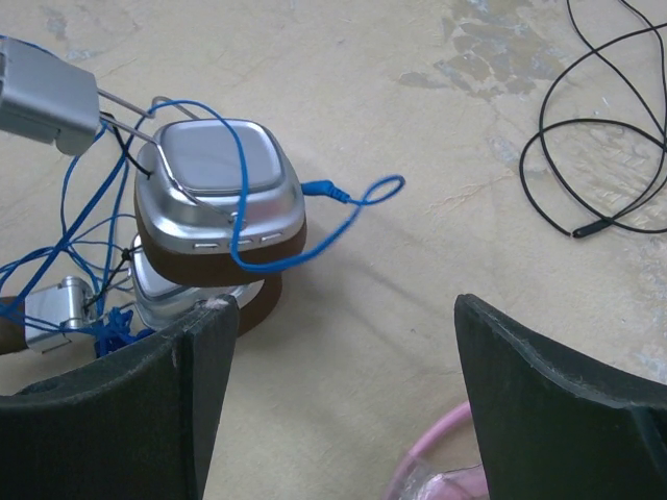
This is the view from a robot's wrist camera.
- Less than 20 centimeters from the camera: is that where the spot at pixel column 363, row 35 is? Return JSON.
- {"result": false}
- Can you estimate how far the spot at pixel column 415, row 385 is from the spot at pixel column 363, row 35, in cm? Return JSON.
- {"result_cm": 24.6}
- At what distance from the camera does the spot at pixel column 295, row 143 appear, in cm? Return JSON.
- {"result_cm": 29.7}
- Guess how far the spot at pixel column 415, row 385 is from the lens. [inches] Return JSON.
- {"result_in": 9.3}
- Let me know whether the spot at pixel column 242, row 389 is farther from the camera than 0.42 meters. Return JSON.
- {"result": false}
